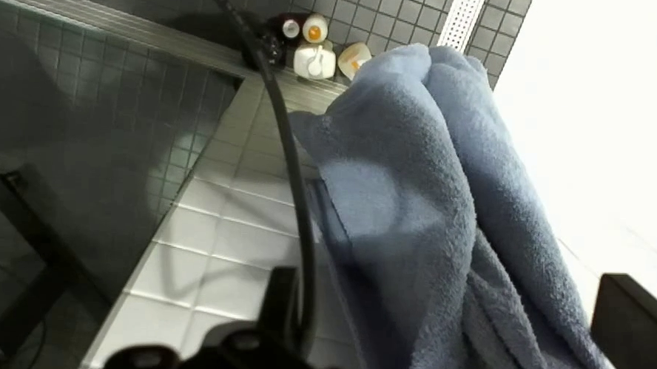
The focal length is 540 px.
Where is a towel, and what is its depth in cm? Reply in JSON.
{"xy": [474, 342], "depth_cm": 28.6}
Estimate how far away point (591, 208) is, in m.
1.045
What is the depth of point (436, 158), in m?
0.409
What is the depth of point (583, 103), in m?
1.445
